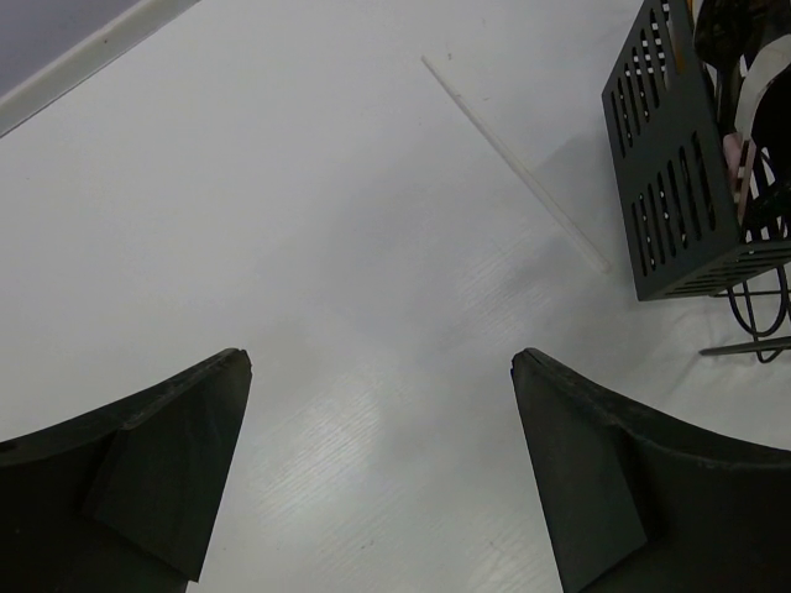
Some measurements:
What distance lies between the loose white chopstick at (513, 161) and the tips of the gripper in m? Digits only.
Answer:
0.283
